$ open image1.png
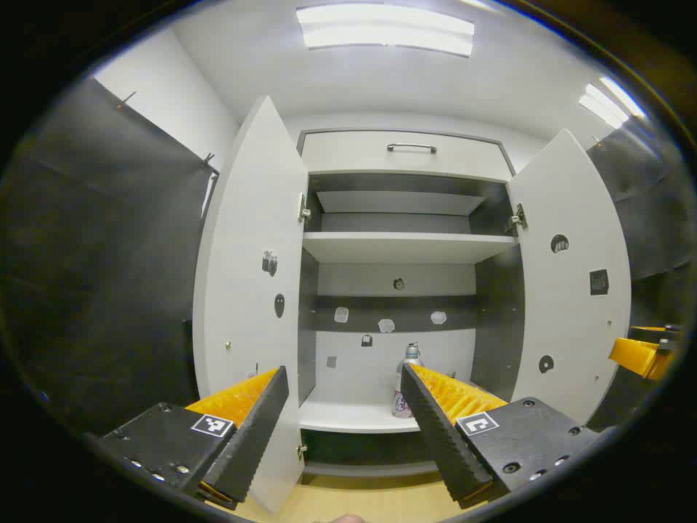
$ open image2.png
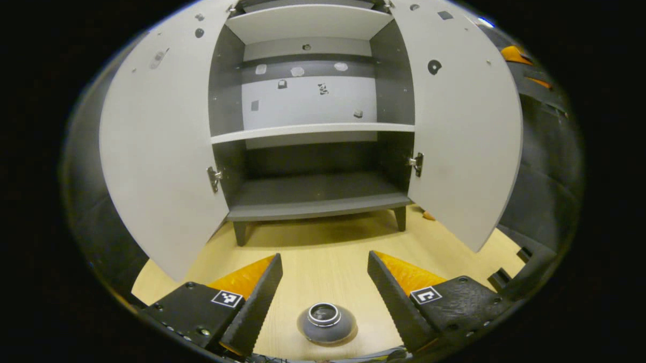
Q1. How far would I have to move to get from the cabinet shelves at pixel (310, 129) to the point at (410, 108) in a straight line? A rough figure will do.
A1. about 25 centimeters

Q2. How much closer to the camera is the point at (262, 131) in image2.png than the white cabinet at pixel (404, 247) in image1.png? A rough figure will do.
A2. 24 centimeters

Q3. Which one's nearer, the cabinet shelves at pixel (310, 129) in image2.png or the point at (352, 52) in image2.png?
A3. the cabinet shelves at pixel (310, 129) in image2.png

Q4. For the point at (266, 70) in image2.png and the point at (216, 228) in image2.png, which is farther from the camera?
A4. the point at (266, 70) in image2.png

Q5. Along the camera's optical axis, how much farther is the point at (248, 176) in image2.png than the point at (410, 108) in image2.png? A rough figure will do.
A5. about 21 centimeters

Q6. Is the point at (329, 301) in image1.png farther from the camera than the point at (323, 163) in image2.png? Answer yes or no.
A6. yes

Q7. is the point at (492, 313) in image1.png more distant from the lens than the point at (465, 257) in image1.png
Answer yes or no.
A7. no

